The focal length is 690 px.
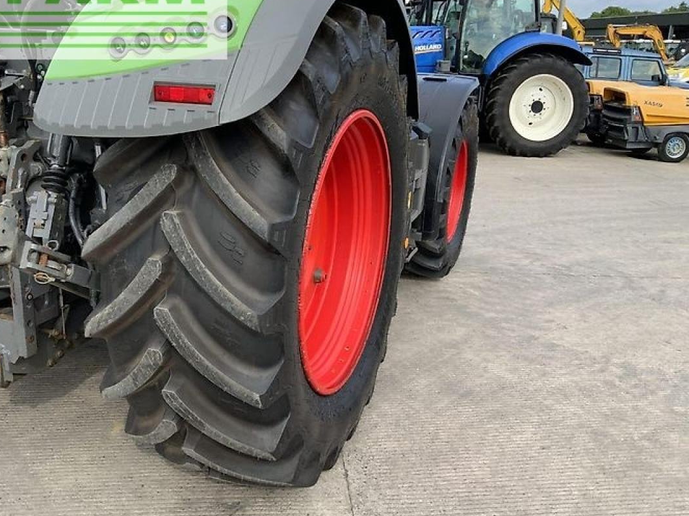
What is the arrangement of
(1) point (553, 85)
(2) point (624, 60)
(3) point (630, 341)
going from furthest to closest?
(2) point (624, 60) > (1) point (553, 85) > (3) point (630, 341)

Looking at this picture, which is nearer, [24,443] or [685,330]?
[24,443]

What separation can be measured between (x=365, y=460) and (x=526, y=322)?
5.25 feet

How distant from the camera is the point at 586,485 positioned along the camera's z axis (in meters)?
2.26

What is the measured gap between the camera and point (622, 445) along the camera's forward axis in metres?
2.50

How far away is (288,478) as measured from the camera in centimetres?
185

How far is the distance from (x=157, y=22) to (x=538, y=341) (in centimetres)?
248

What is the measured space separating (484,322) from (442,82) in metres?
1.36

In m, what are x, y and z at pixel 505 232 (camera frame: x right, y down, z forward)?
(1.27, -0.20, 5.48)

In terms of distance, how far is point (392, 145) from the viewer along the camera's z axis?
7.55 ft

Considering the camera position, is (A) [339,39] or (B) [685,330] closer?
(A) [339,39]

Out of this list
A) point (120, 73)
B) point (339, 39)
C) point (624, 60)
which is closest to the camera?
point (120, 73)

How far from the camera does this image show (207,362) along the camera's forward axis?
160 centimetres

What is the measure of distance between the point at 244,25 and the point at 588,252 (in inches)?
159

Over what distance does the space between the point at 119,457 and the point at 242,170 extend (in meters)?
1.21

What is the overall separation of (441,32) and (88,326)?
9.18 metres

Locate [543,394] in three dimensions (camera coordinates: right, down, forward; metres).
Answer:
(0.81, 0.56, 2.84)

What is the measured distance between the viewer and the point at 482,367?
3.06 m

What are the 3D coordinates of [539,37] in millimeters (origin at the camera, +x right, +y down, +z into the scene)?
(2684, -3041, 9625)

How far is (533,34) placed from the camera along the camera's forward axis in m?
9.78

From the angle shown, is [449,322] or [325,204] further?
[449,322]

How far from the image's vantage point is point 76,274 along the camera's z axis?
181cm

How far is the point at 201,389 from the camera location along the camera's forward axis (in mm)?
1702
